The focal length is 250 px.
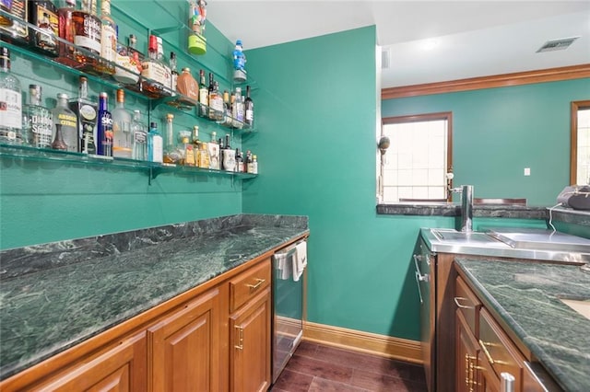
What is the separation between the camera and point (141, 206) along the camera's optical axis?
52.7 inches

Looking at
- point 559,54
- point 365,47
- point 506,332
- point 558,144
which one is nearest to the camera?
point 506,332

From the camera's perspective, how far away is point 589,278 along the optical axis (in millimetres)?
878

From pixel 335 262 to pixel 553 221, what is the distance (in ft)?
4.60

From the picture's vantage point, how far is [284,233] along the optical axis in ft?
5.84

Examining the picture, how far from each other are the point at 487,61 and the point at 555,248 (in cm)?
288

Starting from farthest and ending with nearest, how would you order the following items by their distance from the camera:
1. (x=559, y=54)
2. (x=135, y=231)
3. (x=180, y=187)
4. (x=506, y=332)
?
(x=559, y=54) > (x=180, y=187) > (x=135, y=231) > (x=506, y=332)

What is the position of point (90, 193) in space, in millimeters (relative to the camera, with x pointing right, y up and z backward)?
(-892, 10, -1111)

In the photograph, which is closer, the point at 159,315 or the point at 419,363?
the point at 159,315

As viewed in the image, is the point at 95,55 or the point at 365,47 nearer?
the point at 95,55

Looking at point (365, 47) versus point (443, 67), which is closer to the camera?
point (365, 47)

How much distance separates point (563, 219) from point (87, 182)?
248 cm

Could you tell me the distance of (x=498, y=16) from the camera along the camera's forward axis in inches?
67.7

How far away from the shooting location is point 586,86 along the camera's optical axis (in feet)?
10.6

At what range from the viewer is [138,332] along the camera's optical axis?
0.67 m

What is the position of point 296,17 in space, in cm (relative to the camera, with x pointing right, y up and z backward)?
(1, 126, -180)

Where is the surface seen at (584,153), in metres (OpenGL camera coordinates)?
(3.83, 0.57, -3.37)

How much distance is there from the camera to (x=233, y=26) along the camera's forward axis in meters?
1.89

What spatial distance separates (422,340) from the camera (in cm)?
166

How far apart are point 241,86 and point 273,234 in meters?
1.32

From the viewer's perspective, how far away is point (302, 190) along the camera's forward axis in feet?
6.82

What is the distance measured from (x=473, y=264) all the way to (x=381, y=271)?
0.89 meters

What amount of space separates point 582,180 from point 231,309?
472 cm
